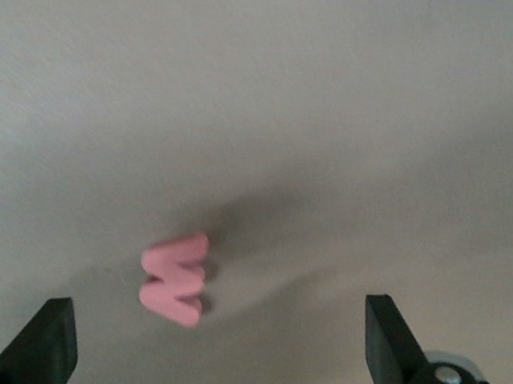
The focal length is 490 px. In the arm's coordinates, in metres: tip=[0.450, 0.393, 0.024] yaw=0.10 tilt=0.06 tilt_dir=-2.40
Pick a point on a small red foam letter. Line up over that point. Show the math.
Small red foam letter: at (177, 281)
Spot straight below the gripper: (229, 263)
Error right in the picture ≈ -0.019 m
Error up in the picture ≈ -0.003 m
Picture right, in the arm's axes = (cos(yaw), sin(yaw)) = (cos(0.10), sin(0.10)) = (0.995, 0.100)
Picture up, in the arm's axes = (-sin(yaw), cos(yaw)) = (-0.100, 0.995)
Move = error right · picture right + error up · picture up = -0.019 · (0.995, 0.100) + (-0.003) · (-0.100, 0.995) = (-0.019, -0.005) m
Target = tip + move = (0.450, 0.393) + (-0.019, -0.005) = (0.431, 0.388) m
Length of the move = √((-0.019)² + (-0.005)²) = 0.01965 m
Lined up before moving (within 0.02 m)? 0.01965 < 0.02, so yes
